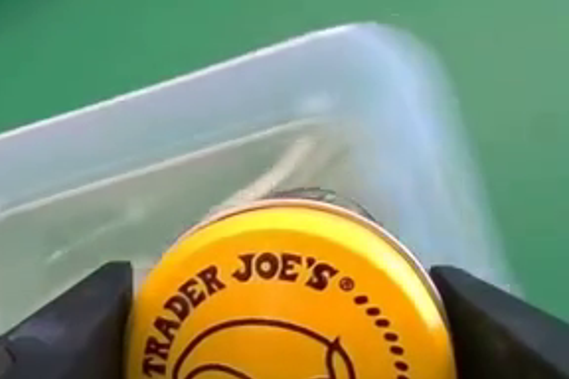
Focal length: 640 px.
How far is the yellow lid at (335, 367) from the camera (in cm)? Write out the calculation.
Physical size ~ 4.3 cm
Endpoints: (127, 367), (453, 367)
Size in the image = 453 - 127 = 326 px
Distance from the camera = focal length * physical size / size in the image = 640 * 4.3 / 326 = 8.4 cm
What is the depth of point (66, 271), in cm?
26.9
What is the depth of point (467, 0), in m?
0.26
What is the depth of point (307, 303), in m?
0.08
